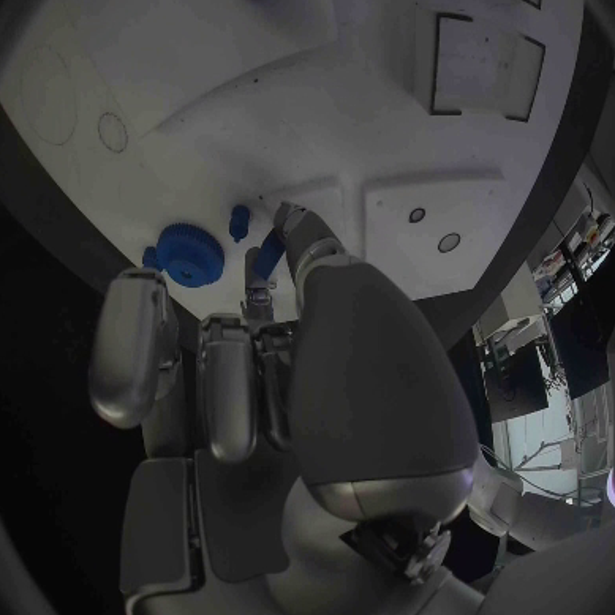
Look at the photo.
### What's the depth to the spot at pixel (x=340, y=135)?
roughly 105 mm

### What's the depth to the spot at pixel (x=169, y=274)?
roughly 162 mm

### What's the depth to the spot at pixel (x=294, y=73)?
roughly 78 mm

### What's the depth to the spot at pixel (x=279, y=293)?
roughly 232 mm

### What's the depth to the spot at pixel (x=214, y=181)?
roughly 122 mm

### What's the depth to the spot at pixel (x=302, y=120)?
roughly 98 mm

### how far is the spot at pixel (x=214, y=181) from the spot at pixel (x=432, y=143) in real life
roughly 142 mm

